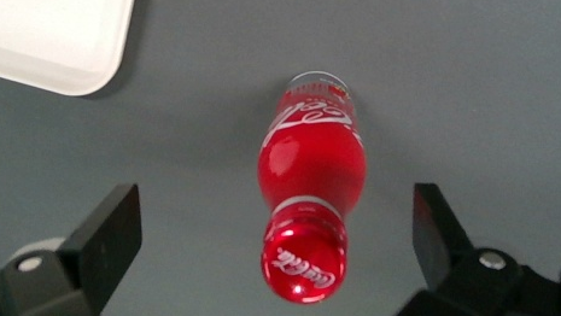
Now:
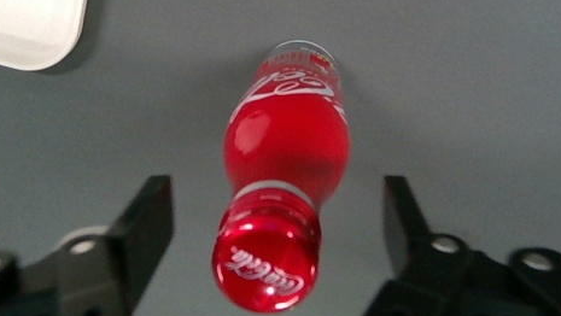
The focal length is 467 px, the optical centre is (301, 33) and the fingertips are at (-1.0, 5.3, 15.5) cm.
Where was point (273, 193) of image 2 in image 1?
[308, 206]
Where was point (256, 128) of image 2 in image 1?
[288, 152]
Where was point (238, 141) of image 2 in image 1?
[272, 163]
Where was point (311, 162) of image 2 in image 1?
[337, 181]
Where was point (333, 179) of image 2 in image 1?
[354, 195]
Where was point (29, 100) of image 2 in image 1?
[73, 121]
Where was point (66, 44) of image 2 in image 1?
[108, 72]
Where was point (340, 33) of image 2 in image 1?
[354, 65]
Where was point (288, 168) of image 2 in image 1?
[318, 185]
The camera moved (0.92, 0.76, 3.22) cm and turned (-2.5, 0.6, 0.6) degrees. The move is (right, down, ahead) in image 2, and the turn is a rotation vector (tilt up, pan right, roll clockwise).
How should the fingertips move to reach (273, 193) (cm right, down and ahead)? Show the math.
Same point in image 1: (308, 206)
Lens distortion: small
Corrected for the turn = (308, 206) rotated by (2.5, -0.6, -0.6) degrees = (305, 183)
Shift in x = 305 - 273 = 32 px
Pixels from centre = 305 - 301 = 4 px
Depth = (focal length * move right - pixels from centre * move ahead) / shift = (467 * 0.92 - 4 * 3.22) / 32 = (429.64 - 12.88) / 32 = 416.76 / 32 = 13.0 cm
Right of the camera = (x - centre x) * depth / focal length = (273 - 301) * 13.0 / 467 = -0.8 cm
Down from the camera = (y - centre y) * depth / focal length = (193 - 33) * 13.0 / 467 = 4.5 cm
From the fingertips = (right, down, depth) - fingertips = (-0.8, 4.5, 13.0) - (-1.0, 5.3, 15.5) = (0.2, -0.8, -2.5) cm
Between the fingers? maybe
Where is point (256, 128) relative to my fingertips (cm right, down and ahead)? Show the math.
Same point in image 1: (288, 152)
Lens distortion: small
Corrected for the turn = (288, 152) rotated by (2.5, -0.6, -0.6) degrees = (284, 131)
Shift in x = 284 - 256 = 28 px
Pixels from centre = 284 - 301 = -17 px
Depth = (focal length * move right - pixels from centre * move ahead) / shift = (467 * 0.92 - (-17) * 3.22) / 28 = (429.64 - (-54.74)) / 28 = 484.38 / 28 = 17.3 cm
Right of the camera = (x - centre x) * depth / focal length = (256 - 301) * 17.3 / 467 = -1.7 cm
Down from the camera = (y - centre y) * depth / focal length = (128 - 33) * 17.3 / 467 = 3.5 cm
From the fingertips = (right, down, depth) - fingertips = (-1.7, 3.5, 17.3) - (-1.0, 5.3, 15.5) = (-0.7, -1.8, 1.8) cm
Between the fingers? no
